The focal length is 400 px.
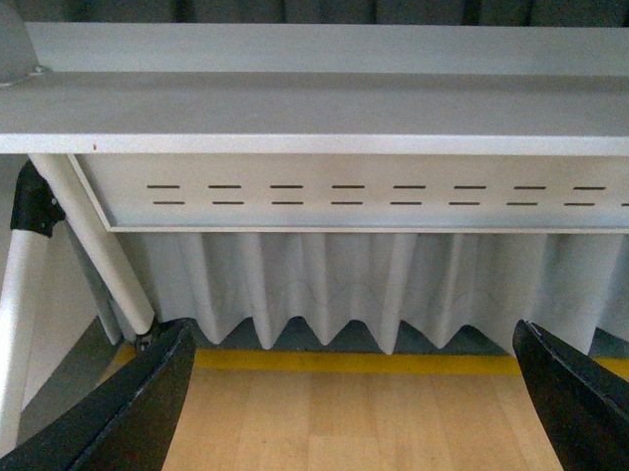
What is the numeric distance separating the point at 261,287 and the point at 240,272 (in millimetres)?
66

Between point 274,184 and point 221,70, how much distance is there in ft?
0.570

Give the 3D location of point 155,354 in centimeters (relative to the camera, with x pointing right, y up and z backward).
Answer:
(-3.3, -2.5, -8.3)

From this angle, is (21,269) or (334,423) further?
(334,423)

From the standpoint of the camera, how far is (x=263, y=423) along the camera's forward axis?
696 millimetres

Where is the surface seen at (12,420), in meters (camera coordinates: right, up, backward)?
(-0.352, -0.216, -0.456)

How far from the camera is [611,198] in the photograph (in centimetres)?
55.8

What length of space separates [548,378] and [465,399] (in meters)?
0.749

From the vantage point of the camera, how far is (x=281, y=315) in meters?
0.782

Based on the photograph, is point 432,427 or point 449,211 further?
point 432,427

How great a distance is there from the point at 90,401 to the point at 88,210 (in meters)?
0.556

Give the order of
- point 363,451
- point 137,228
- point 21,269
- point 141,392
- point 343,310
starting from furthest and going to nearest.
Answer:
point 343,310
point 363,451
point 137,228
point 21,269
point 141,392

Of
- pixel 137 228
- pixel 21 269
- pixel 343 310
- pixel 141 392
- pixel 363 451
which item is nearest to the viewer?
pixel 141 392

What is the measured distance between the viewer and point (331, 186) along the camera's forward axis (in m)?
0.541

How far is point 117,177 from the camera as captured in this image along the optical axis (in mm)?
512

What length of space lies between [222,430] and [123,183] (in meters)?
0.448

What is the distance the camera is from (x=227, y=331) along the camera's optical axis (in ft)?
2.628

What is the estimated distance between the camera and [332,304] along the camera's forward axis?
2.494 ft

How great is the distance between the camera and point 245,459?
0.640m

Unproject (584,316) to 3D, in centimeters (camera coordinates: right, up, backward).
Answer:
(45.3, -13.6, -66.2)

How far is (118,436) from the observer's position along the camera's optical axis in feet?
0.221

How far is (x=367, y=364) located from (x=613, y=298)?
474 mm

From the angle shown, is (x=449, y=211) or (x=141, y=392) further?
(x=449, y=211)
